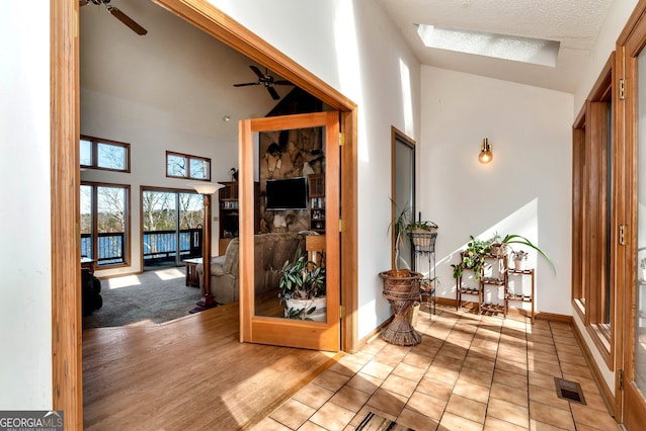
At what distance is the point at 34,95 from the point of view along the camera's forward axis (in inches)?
36.6

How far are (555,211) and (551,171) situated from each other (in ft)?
1.57

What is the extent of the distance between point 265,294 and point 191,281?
3436 mm

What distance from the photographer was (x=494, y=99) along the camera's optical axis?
4105 mm

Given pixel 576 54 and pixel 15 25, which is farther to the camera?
pixel 576 54

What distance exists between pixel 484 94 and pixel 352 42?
7.55ft

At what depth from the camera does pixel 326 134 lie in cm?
286

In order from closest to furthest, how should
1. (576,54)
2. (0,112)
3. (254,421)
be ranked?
(0,112) < (254,421) < (576,54)

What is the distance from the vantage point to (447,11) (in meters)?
2.89

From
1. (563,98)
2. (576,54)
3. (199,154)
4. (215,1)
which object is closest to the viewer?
(215,1)

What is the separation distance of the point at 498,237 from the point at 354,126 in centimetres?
255

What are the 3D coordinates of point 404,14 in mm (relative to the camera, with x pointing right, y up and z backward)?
(829, 2044, -3281)

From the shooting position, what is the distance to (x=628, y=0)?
182 centimetres

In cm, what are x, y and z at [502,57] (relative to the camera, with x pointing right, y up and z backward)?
(188, 166, -337)

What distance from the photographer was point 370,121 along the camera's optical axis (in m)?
3.09

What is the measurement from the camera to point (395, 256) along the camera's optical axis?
3.68m

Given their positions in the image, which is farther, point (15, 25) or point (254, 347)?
point (254, 347)

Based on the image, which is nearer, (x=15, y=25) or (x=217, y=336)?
(x=15, y=25)

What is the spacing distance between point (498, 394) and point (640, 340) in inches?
35.4

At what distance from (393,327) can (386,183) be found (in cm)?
145

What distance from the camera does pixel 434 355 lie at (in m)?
2.81

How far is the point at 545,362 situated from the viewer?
8.88ft

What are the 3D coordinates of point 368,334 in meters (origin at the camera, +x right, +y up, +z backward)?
(0.43, -1.14, -3.09)
